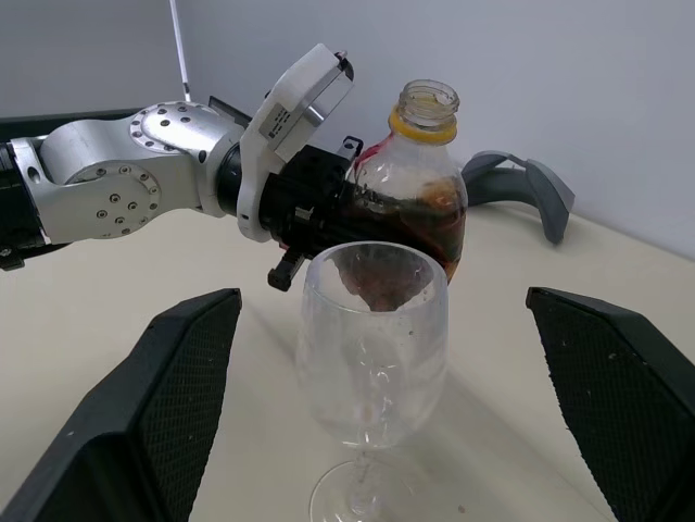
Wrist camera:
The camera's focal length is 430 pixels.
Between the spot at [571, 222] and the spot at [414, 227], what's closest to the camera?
spot at [414, 227]

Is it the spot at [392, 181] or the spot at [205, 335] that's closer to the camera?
spot at [205, 335]

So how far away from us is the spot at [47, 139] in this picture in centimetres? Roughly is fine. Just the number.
25

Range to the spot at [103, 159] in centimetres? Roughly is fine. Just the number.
23

